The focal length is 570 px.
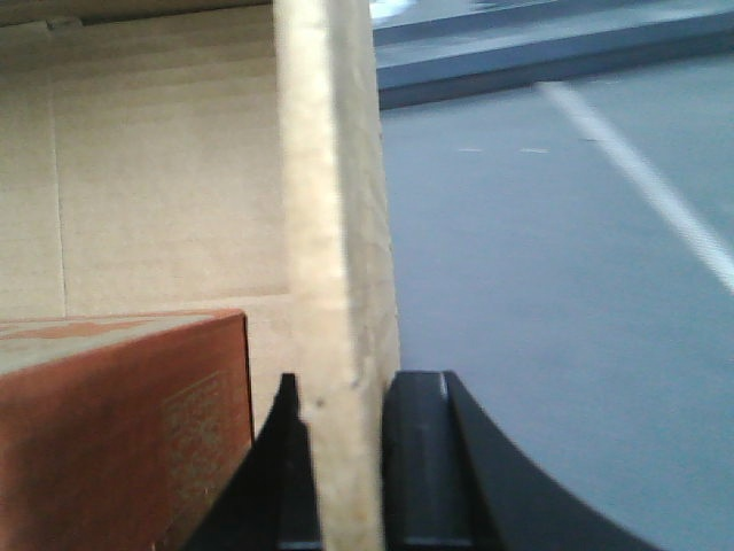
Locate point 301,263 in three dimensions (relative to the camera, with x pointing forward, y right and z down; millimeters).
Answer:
(72, -9, 0)

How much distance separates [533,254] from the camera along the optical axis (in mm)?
682

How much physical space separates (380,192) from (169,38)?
0.189 meters

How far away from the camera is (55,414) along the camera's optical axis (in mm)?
143

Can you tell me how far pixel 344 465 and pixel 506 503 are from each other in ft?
0.066

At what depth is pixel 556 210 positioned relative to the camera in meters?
0.711

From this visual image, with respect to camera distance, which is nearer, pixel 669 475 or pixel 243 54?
pixel 243 54

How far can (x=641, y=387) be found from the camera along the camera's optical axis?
0.520 meters

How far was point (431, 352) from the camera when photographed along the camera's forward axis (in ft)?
1.960

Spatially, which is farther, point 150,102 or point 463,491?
point 150,102

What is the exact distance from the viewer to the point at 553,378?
0.546 meters

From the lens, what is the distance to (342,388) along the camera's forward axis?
0.235ft

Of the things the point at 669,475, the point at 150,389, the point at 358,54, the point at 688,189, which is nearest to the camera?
the point at 358,54

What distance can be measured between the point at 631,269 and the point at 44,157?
0.589m

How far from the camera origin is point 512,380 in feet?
1.819

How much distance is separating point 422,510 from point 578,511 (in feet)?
0.063

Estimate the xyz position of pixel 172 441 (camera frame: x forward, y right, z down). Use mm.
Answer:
(201, -69, 64)

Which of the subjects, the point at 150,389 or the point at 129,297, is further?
the point at 129,297

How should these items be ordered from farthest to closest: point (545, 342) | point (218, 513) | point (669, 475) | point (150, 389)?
point (545, 342) > point (669, 475) > point (150, 389) > point (218, 513)

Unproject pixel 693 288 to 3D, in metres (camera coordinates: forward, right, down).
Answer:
(0.606, 0.347, 0.030)

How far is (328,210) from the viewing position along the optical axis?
0.073 m

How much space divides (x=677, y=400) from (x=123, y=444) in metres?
0.486
